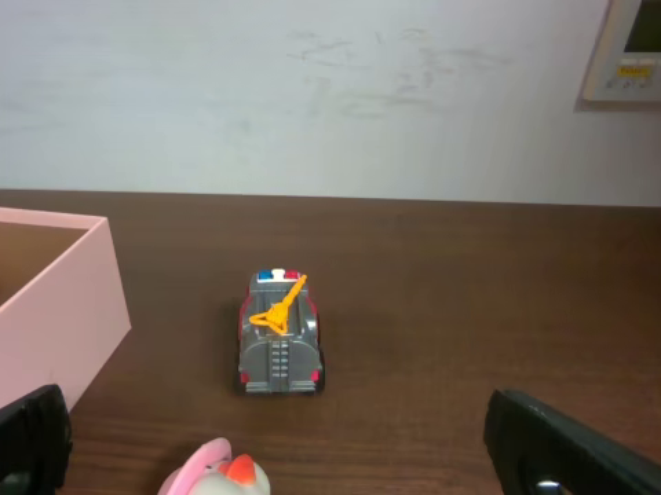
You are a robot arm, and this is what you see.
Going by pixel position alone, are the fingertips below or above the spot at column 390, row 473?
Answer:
above
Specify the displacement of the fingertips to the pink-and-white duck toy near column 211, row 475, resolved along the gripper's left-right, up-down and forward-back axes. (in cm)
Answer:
left by 3.6 centimeters, down by 12.5 centimeters, forward by 8.2 centimeters
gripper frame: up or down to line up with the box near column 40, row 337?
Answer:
down
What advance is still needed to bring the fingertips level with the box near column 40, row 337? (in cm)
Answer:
14.1 centimeters
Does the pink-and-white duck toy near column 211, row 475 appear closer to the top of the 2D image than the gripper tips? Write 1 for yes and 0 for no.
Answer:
0
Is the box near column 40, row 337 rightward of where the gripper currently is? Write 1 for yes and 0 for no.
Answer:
0
